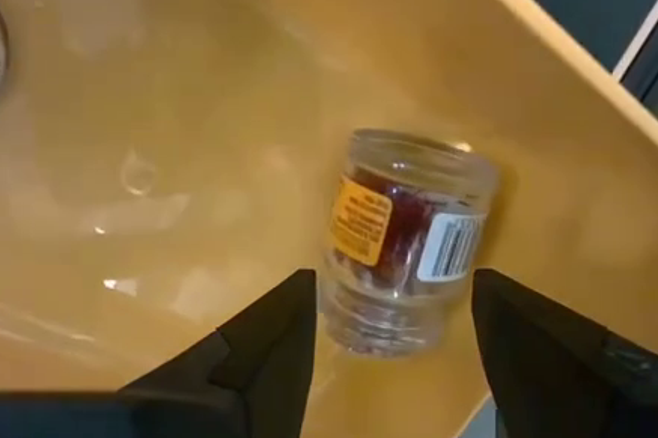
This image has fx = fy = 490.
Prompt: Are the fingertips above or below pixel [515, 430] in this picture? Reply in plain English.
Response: In the picture, the fingertips are above pixel [515, 430].

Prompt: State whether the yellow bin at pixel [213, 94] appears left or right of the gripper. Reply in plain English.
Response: Relative to my fingers, the yellow bin at pixel [213, 94] is on my left.

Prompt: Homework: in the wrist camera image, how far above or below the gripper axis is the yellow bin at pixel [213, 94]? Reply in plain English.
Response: In the gripper's own frame, the yellow bin at pixel [213, 94]'s up/down displacement from the approach line is 0.038 metres up.

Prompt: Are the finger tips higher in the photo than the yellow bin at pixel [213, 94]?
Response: No.

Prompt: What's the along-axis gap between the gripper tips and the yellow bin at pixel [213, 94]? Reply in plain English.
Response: Measured along the approach axis, the fingertips are short of the yellow bin at pixel [213, 94] by 0.039 metres.

